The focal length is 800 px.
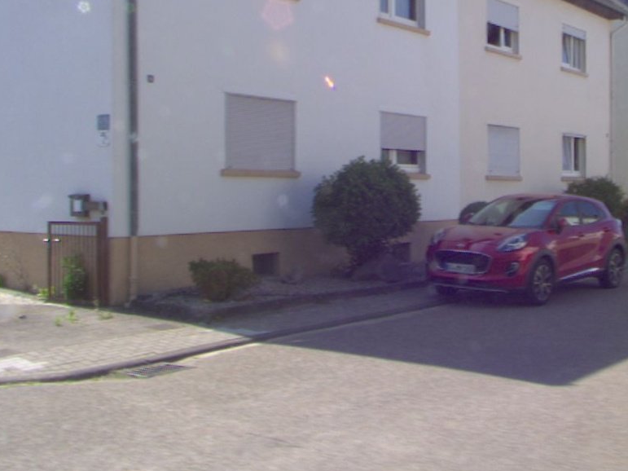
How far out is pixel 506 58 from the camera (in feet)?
59.0

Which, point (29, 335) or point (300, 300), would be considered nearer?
point (29, 335)

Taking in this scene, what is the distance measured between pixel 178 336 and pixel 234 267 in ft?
6.18

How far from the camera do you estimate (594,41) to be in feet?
70.4

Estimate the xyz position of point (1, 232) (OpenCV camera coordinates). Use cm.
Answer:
(-484, -7, 1322)

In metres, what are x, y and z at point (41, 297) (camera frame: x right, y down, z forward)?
(-3.77, 0.80, 11.80)

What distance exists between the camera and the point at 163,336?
358 inches

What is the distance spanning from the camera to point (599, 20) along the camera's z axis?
2168 cm

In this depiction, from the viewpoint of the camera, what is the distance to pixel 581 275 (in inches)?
472

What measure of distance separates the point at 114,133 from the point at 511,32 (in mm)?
11040

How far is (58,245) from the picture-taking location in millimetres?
11991

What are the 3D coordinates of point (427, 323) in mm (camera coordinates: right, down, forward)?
(1433, 1063, 9999)

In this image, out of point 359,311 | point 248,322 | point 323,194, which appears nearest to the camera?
point 248,322

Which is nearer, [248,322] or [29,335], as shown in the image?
[29,335]

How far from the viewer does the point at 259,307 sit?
10.4 metres

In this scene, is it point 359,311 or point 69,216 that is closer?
point 359,311

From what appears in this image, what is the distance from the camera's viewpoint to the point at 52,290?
11.7 metres

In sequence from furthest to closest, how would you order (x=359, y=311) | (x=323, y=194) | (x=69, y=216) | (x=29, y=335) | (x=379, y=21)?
1. (x=379, y=21)
2. (x=323, y=194)
3. (x=69, y=216)
4. (x=359, y=311)
5. (x=29, y=335)

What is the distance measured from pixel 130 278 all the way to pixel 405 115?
659 cm

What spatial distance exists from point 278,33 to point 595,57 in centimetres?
1211

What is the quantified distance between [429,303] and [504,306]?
1.08 meters

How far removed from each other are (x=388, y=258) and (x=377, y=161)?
151 centimetres

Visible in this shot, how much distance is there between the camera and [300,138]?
13389 mm
